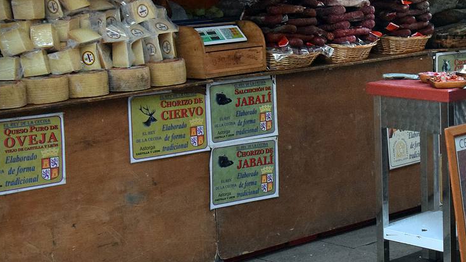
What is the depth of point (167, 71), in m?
4.46
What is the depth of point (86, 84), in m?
4.14
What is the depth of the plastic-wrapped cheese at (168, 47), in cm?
466.0
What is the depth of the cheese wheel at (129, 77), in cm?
428.1
